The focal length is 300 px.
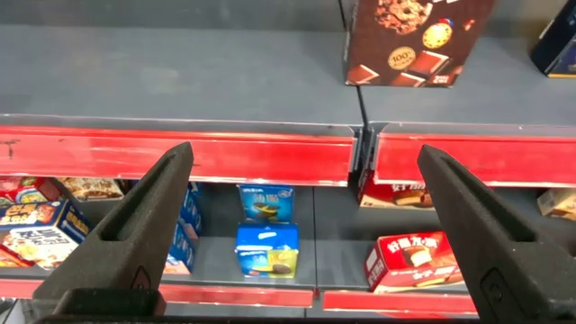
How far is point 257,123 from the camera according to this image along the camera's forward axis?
0.23m

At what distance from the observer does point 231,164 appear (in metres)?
0.24

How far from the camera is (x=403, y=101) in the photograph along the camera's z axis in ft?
0.79

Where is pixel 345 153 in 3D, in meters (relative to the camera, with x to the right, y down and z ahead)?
(0.046, -0.006, 0.233)

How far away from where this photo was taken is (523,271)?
69mm

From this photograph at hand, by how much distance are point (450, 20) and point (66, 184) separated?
2.499 feet

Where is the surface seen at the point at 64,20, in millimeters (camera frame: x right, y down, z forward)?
(-242, -154, 317)

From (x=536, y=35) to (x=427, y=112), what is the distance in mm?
187

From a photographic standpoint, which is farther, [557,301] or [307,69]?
[307,69]

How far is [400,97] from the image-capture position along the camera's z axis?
9.62 inches

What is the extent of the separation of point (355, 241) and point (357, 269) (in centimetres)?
5.7

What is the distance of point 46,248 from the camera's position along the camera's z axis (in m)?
0.53

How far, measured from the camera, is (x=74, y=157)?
23.7cm

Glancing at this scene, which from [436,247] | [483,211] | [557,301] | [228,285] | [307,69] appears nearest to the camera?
[557,301]

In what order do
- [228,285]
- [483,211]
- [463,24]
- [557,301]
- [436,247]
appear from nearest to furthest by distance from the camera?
[557,301], [483,211], [463,24], [436,247], [228,285]

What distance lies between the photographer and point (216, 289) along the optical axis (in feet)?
1.87

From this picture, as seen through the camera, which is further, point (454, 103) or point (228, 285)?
point (228, 285)

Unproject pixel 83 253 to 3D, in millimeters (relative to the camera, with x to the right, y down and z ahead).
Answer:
(-50, 23, 72)

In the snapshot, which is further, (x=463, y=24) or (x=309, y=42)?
(x=309, y=42)

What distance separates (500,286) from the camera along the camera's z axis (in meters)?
0.08

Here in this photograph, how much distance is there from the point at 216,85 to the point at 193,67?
1.47 inches
